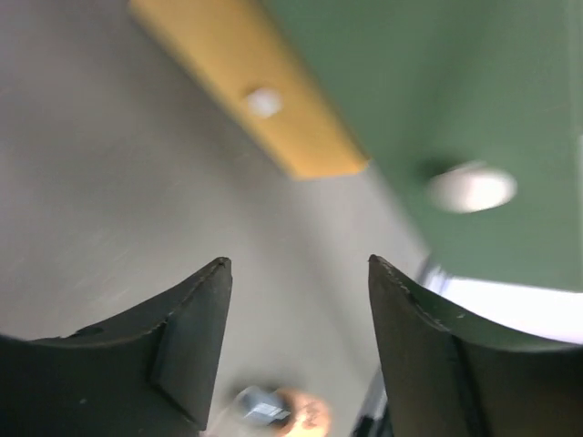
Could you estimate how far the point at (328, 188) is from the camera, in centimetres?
37.1cm

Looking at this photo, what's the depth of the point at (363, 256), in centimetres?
42.5cm

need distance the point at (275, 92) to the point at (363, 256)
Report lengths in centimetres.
24.3cm

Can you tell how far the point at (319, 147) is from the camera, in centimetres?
28.4cm

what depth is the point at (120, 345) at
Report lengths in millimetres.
61mm

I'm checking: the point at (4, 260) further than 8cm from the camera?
Yes

